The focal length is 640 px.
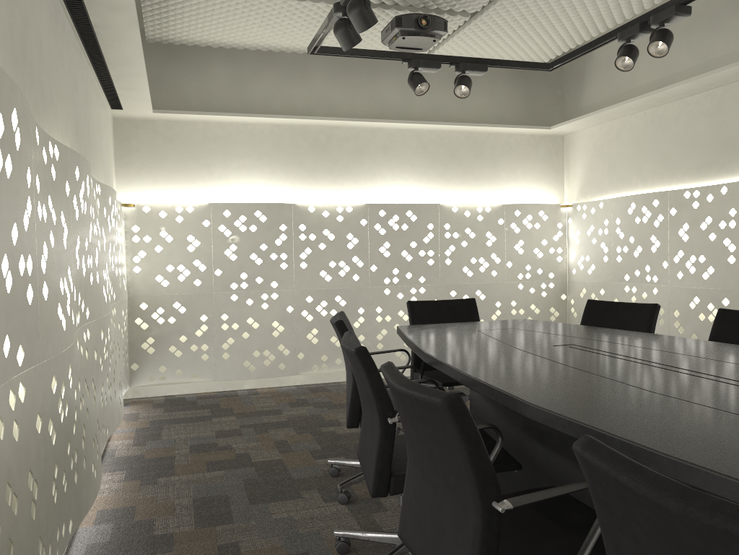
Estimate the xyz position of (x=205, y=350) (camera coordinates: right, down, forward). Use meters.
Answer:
(-1.20, 0.53, 4.67)

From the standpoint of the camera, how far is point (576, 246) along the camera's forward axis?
212 inches

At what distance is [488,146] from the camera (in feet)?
17.8

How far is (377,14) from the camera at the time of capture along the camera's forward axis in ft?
13.0

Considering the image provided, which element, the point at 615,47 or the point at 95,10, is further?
the point at 615,47

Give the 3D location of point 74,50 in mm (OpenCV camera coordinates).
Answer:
(-1306, -1002, 2836)

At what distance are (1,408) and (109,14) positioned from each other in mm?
1879

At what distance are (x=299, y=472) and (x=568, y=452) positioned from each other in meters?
1.48

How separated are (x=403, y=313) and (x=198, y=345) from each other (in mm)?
1649

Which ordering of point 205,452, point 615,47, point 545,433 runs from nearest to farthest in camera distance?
point 545,433 → point 205,452 → point 615,47

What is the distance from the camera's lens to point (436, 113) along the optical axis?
529 cm

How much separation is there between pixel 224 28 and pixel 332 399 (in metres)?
2.58

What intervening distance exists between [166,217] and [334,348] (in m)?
1.58

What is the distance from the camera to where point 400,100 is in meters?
5.19

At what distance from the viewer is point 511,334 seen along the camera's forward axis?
281 cm

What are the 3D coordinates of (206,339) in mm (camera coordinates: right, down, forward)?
(-1189, 451, 4674)

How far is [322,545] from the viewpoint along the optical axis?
7.38ft

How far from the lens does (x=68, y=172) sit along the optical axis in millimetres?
2194

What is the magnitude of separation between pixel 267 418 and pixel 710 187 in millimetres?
3158

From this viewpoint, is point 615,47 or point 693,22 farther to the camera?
point 615,47

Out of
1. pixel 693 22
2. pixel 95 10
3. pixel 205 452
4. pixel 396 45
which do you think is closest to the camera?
pixel 95 10

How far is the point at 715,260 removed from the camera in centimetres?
400

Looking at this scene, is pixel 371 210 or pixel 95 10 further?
pixel 371 210
